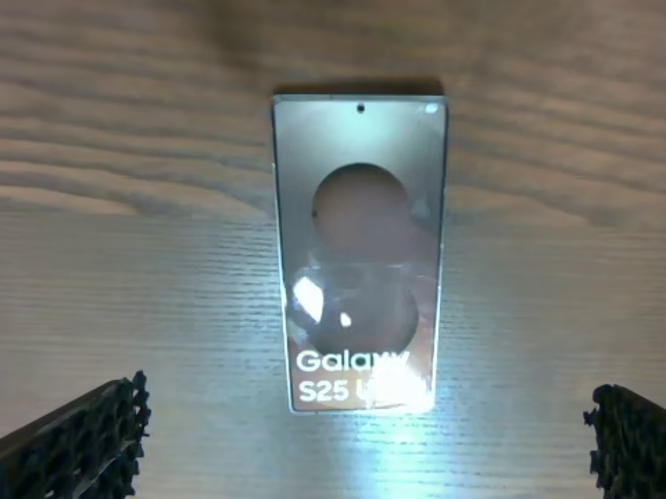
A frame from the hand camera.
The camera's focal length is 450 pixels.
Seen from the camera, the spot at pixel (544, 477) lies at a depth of 27 centimeters.
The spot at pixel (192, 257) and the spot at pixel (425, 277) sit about 11 centimeters from each other.
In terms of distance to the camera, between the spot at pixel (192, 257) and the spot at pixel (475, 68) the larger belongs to the spot at pixel (192, 257).
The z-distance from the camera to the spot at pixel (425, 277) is 22 centimeters.
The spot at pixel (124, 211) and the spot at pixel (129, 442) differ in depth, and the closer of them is the spot at pixel (129, 442).
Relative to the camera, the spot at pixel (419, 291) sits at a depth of 23 centimeters.
